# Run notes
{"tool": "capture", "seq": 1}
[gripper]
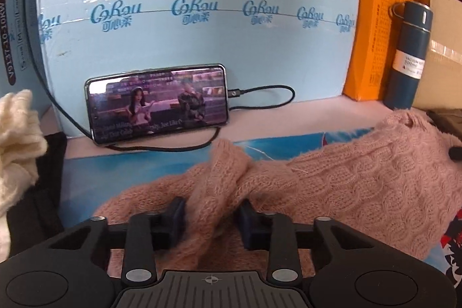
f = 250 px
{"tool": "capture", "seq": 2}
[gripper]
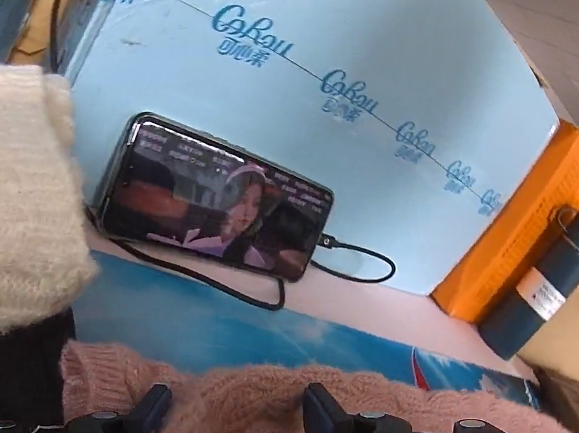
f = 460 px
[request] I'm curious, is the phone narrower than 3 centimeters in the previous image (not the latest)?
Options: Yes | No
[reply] No
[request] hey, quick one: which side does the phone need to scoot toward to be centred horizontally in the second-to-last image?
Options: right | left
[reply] right
